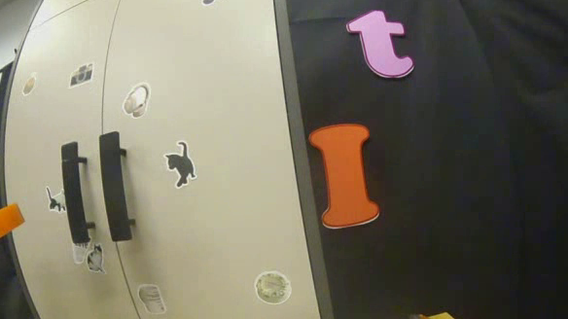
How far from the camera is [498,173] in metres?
0.814

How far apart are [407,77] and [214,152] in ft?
2.409

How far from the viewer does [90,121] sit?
1.233ft

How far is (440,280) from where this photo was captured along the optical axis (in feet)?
2.647

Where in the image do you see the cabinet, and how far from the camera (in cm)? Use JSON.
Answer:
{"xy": [167, 159], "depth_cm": 36.8}

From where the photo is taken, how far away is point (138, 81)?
380 millimetres

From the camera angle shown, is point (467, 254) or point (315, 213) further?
point (467, 254)

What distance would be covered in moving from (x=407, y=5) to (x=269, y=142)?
923mm

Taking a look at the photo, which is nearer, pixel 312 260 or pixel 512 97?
pixel 312 260

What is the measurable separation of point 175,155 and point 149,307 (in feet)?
0.775

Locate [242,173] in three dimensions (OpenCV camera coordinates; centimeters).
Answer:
(-4.9, 1.8, 36.5)

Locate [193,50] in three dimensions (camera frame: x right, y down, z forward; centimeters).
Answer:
(-12.4, -16.7, 38.3)

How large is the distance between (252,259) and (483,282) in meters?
0.871

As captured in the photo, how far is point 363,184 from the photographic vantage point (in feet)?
2.732

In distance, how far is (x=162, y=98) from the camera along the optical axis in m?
0.376

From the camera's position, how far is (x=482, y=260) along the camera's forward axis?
79.4cm

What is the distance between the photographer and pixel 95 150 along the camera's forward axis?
0.371 m

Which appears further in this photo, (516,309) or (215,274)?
(516,309)
